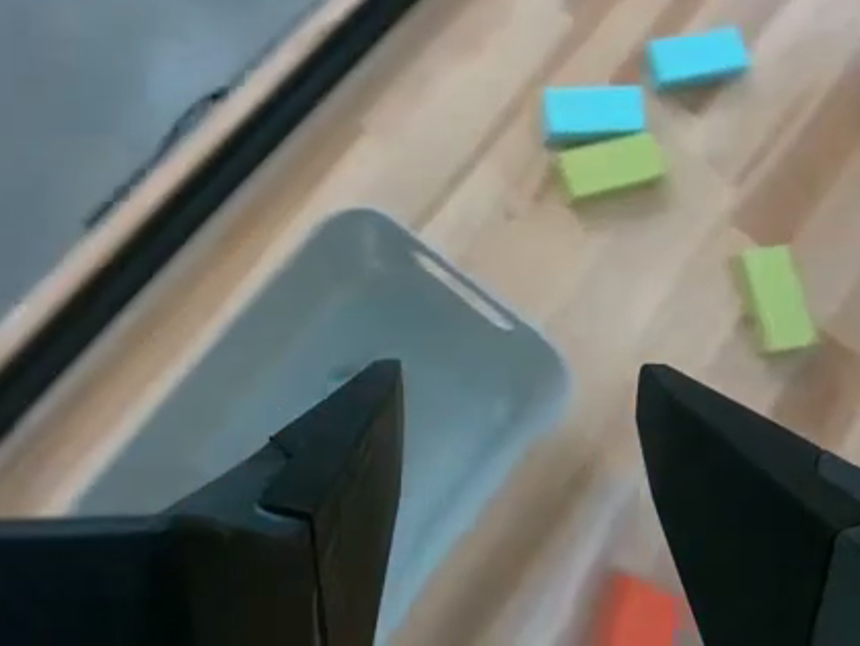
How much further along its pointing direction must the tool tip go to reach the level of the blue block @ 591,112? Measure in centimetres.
31.5cm.
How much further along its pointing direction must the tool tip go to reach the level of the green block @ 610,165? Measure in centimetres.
29.8cm.
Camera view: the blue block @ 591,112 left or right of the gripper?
Right.
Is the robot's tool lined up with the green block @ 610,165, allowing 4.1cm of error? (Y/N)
N.
